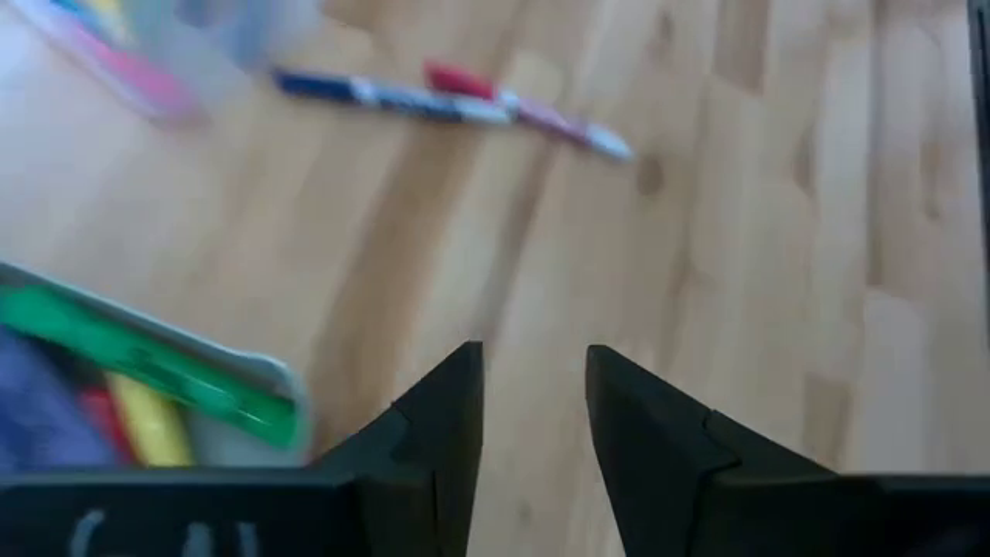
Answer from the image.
the marker at 452,79 lateral offset from jaws ... 1.5 inches to the left
the marker at 452,79 approach-axis distance ahead of gripper ... 9.2 inches
wrist cam up-down from the tool axis to the marker at 452,79 ... 2.7 inches up
